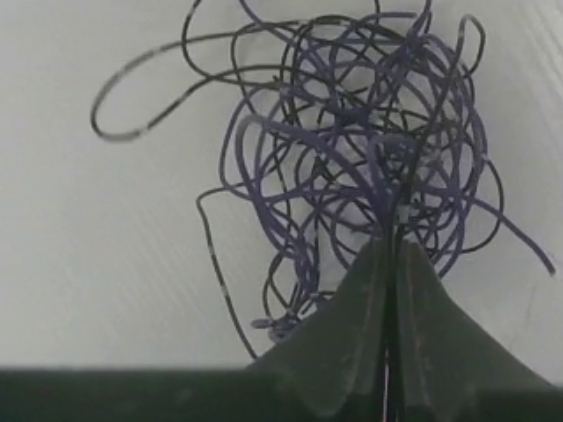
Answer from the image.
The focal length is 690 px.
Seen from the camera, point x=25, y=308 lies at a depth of 34cm.
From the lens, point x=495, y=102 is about 25cm away.
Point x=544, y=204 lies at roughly 25cm from the camera.
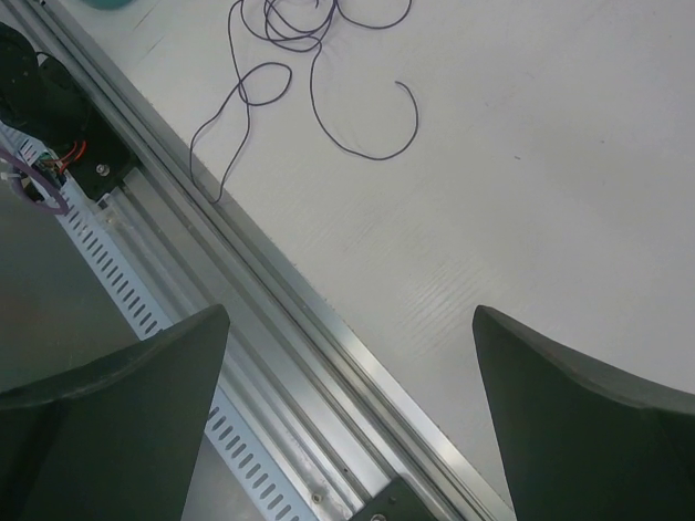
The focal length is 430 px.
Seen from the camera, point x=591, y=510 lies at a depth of 8cm.
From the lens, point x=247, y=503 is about 37cm away.
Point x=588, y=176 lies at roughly 35cm from the camera.
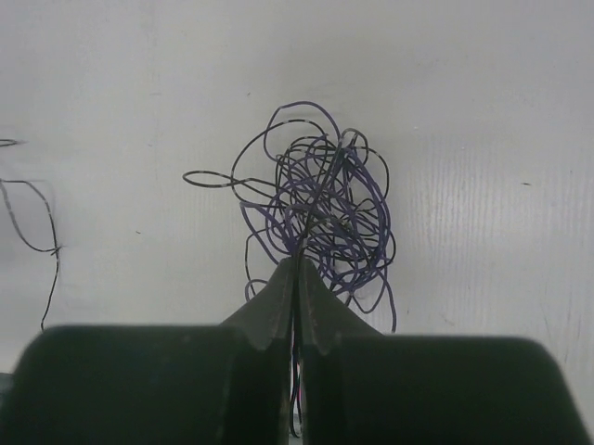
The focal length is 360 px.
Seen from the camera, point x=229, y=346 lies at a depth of 3cm.
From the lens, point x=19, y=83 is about 35cm away.
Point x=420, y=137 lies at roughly 28cm from the camera.
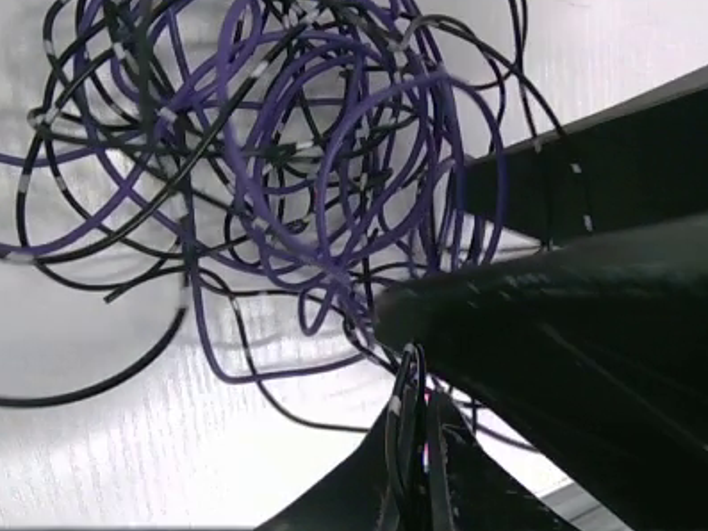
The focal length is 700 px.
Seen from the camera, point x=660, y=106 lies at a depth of 15cm.
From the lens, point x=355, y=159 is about 19cm away.
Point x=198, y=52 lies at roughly 17cm from the camera.
